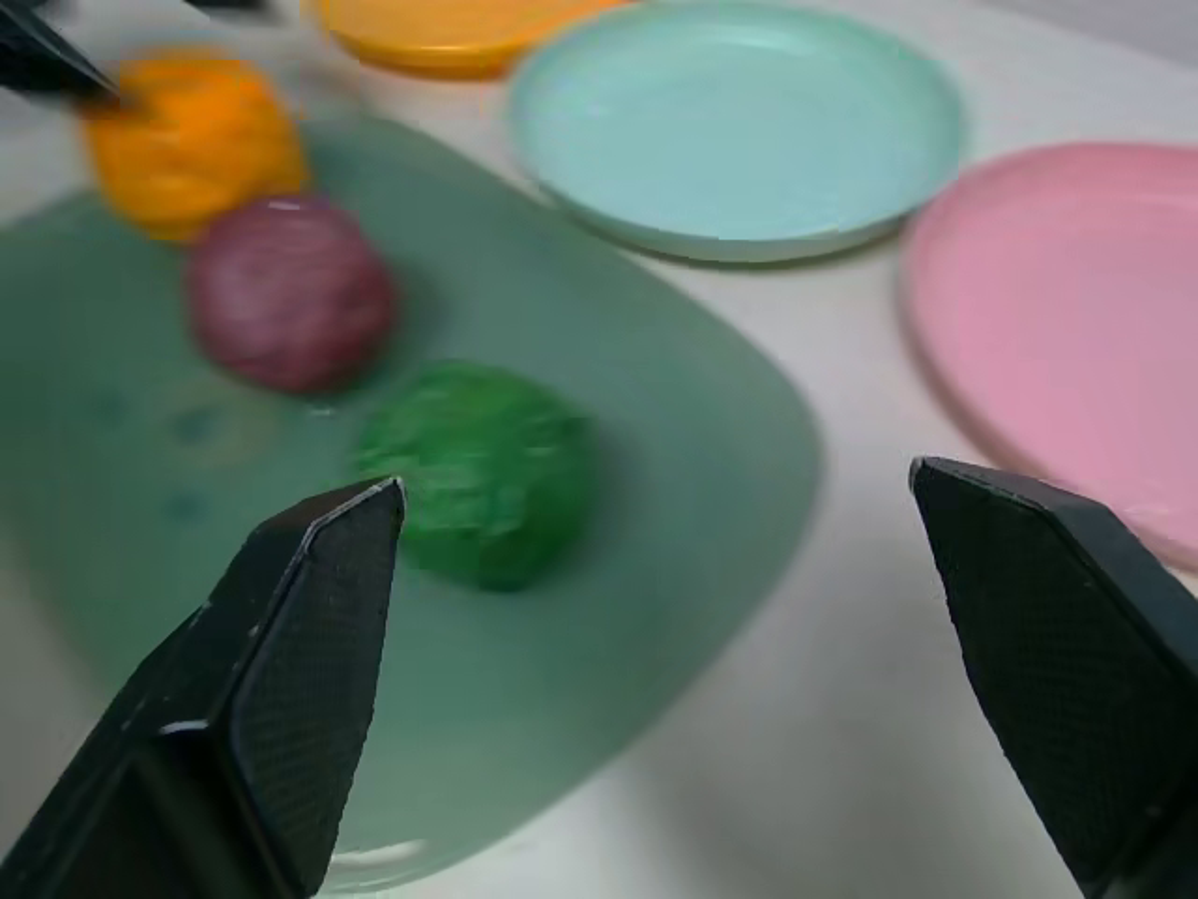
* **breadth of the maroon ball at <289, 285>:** 6 centimeters.
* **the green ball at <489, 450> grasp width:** 6 centimeters.
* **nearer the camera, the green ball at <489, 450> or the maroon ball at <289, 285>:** The green ball.
